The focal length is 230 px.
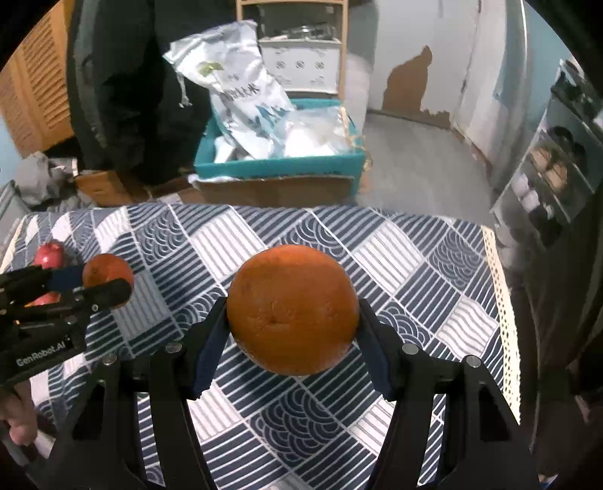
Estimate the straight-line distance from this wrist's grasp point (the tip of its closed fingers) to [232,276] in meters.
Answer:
0.16

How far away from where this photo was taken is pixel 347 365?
214mm

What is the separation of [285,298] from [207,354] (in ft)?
0.12

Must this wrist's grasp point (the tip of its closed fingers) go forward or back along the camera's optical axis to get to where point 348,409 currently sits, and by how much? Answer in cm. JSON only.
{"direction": "forward", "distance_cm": 5.7}

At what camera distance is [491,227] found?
764 millimetres

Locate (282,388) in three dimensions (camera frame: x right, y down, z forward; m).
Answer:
(-0.010, 0.146, 0.203)

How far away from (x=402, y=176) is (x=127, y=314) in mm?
1071

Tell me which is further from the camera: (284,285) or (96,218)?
(96,218)

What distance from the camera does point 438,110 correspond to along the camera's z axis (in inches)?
46.41

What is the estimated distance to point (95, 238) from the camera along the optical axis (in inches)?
11.28

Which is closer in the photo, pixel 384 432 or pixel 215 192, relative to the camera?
pixel 384 432

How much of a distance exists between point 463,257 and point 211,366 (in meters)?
0.33

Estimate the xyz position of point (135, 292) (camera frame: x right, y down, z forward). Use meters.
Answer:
(-0.200, 0.062, 0.245)

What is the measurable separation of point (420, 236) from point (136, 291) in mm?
376

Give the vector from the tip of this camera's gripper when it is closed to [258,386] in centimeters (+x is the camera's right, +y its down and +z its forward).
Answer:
(-3.5, 10.9, 7.4)

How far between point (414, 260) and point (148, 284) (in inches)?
13.48

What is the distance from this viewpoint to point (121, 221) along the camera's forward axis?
0.958 ft

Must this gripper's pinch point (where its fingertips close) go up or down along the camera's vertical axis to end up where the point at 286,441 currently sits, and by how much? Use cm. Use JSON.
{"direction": "down", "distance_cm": 15.6}

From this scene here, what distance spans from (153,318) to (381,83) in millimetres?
1586

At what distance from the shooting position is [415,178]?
0.93 metres

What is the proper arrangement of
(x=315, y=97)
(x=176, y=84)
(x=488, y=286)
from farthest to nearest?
(x=315, y=97), (x=176, y=84), (x=488, y=286)

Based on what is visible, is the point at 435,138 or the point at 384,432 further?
the point at 435,138

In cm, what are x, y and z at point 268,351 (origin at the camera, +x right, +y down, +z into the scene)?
(-1.0, 4.4, 8.7)

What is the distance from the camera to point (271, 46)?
445 mm

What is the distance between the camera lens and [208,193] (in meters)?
0.47

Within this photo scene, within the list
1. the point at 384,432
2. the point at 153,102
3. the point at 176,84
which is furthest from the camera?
the point at 153,102

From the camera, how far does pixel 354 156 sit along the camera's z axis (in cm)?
41.3
